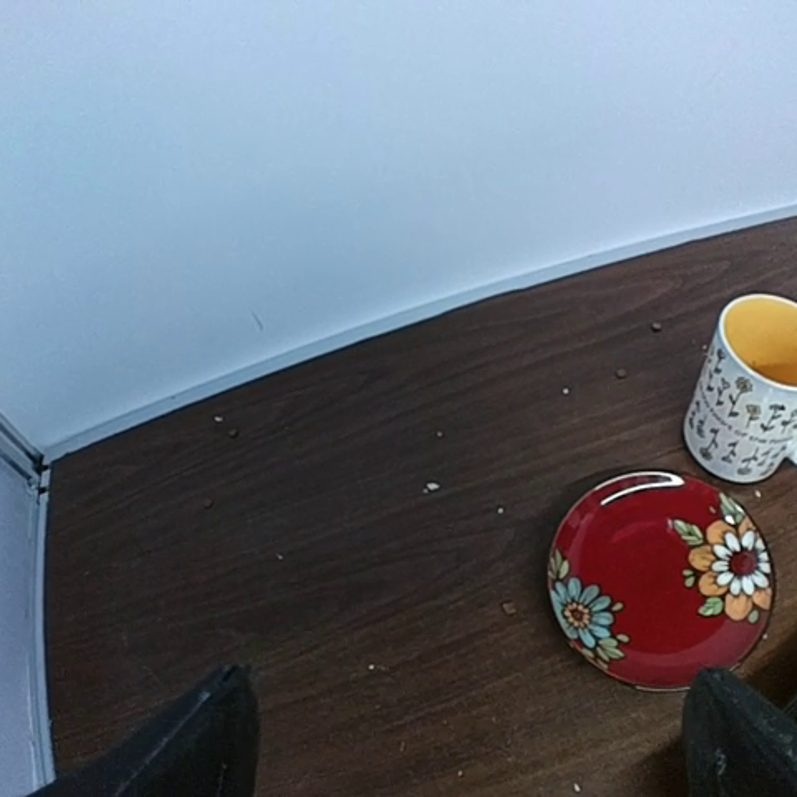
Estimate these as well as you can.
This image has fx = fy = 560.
Question: Relative to the gripper in the camera image, which side does the patterned mug leave unoccupied, right or left?
Answer: left

Question: Suppose the red flowered saucer located at 660,565 gets bumped rightward in the photo. Does that move it toward the centre?
Answer: no

Question: Right or left: which direction should I push the patterned mug to widen its gap from the photo's centre line?
Answer: right

